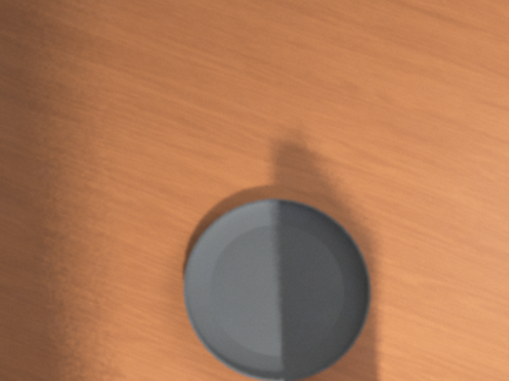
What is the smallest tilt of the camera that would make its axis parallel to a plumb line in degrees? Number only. 25
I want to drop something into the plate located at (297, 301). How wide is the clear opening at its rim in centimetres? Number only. 14.4
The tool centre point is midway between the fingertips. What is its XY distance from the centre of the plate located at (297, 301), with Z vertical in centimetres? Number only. 11.4
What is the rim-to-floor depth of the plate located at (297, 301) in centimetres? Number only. 0.8
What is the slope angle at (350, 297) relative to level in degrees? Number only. 15
